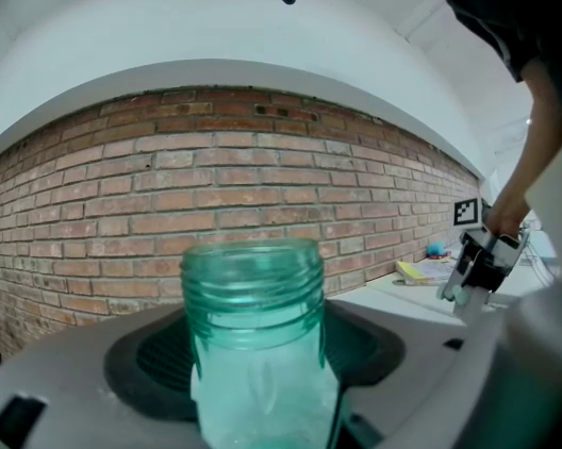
From the viewpoint of this shot, is the spot at pixel [380, 149] under 100 cm away? Write 1 for yes and 0 for no.
1
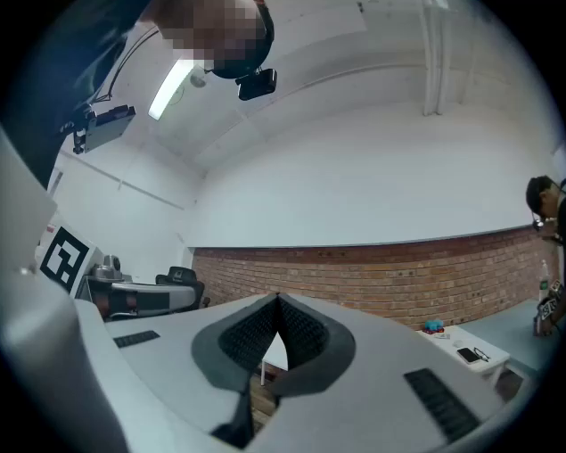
From the viewpoint of this shot, is the spot at pixel [217, 190] under 500 cm away? Write 1 for yes and 0 for no.
1
